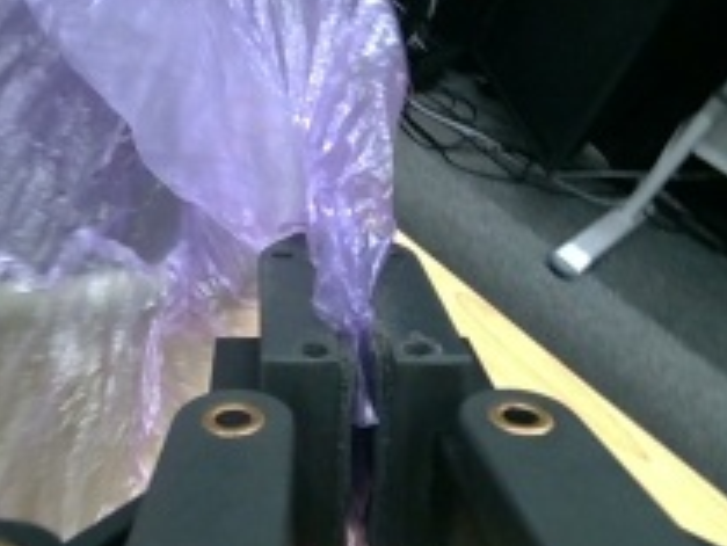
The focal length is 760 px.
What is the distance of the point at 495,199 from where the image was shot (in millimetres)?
1828

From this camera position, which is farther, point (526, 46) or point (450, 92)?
point (450, 92)

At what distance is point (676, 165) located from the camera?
182.0 centimetres

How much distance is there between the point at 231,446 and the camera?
6.6cm

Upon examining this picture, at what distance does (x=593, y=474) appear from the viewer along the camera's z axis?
0.215 ft

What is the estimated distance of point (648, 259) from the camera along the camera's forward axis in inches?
74.49

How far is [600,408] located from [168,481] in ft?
1.396

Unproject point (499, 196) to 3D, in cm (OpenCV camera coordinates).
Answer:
(31.6, -18.4, 185.2)

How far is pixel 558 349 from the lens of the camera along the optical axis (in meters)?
1.534

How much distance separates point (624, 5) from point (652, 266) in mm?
615

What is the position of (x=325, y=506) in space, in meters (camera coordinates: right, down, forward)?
(-0.004, 0.024, 0.081)

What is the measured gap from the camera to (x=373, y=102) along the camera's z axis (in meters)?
0.126

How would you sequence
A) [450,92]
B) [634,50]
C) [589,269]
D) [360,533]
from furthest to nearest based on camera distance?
[450,92], [589,269], [634,50], [360,533]

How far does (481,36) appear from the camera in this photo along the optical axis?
2.036 meters

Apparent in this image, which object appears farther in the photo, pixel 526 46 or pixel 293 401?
pixel 526 46

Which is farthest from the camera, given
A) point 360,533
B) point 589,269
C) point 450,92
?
point 450,92

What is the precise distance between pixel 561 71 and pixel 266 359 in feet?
5.924

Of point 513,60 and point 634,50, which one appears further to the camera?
point 513,60

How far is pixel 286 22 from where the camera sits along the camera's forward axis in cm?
14.4

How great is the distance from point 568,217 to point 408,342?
188.3 cm

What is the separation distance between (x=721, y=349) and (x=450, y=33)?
101.5 centimetres

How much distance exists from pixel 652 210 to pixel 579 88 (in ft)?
1.558

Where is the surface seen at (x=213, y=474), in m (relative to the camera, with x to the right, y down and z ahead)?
(-0.012, 0.017, 0.062)
